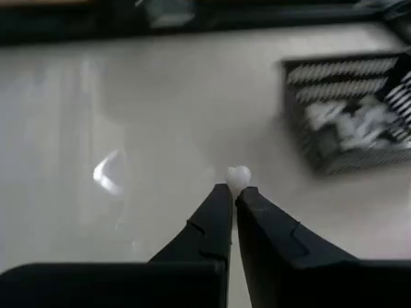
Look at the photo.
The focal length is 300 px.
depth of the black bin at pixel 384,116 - 31 centimeters
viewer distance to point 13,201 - 22 centimeters
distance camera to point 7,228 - 21 centimeters
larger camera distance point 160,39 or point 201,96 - Point 160,39
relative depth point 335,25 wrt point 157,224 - 19 centimeters
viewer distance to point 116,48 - 34 centimeters
